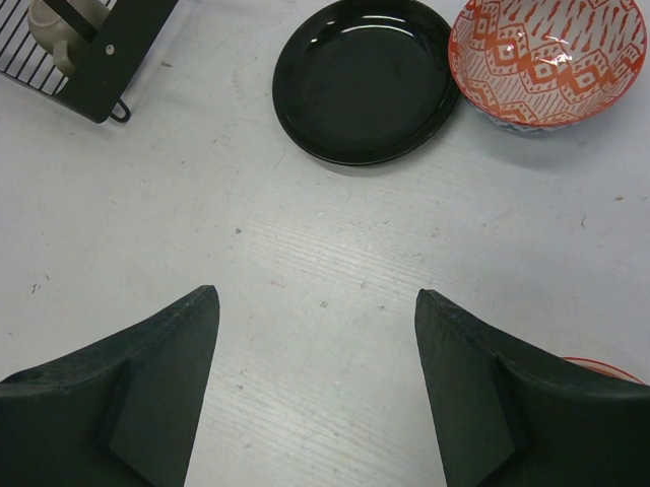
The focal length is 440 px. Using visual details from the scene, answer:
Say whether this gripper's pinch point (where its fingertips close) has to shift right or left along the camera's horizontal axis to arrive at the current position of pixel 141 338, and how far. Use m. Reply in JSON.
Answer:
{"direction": "left", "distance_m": 0.037}

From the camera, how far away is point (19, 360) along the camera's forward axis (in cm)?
38.3

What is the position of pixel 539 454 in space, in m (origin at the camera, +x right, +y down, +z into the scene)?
(0.032, 0.031, 0.064)

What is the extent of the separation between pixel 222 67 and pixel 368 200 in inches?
7.39

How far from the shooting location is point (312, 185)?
1.167 feet

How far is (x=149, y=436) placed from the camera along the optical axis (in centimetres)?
9.0

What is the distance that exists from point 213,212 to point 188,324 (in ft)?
0.88

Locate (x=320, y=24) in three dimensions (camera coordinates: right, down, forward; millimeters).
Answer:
(-4, -183, 366)

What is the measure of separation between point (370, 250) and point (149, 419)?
256 millimetres

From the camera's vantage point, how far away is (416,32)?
351 mm

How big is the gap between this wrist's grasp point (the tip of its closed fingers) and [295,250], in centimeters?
20.0

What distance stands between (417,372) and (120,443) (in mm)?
259

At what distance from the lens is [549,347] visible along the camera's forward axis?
0.962 ft

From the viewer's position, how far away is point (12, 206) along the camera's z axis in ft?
1.38

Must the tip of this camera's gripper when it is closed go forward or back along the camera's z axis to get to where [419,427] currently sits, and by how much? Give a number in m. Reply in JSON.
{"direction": "forward", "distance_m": 0.151}

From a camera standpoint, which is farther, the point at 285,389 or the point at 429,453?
the point at 285,389

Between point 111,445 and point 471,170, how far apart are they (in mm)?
308

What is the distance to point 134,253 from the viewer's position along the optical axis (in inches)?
14.93

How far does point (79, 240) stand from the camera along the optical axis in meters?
0.40

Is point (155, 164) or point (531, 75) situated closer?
point (531, 75)

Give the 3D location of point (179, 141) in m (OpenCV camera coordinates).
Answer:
(-0.130, -0.091, 0.393)

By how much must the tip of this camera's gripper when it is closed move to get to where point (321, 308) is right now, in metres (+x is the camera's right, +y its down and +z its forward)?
(0.000, 0.031, 0.184)

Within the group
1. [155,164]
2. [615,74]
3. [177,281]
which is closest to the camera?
[615,74]

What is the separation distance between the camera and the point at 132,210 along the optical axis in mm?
389

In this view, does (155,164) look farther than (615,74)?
Yes

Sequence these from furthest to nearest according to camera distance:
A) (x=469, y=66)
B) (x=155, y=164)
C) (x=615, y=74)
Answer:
(x=155, y=164) > (x=469, y=66) > (x=615, y=74)

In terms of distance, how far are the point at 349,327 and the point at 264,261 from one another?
0.09 metres
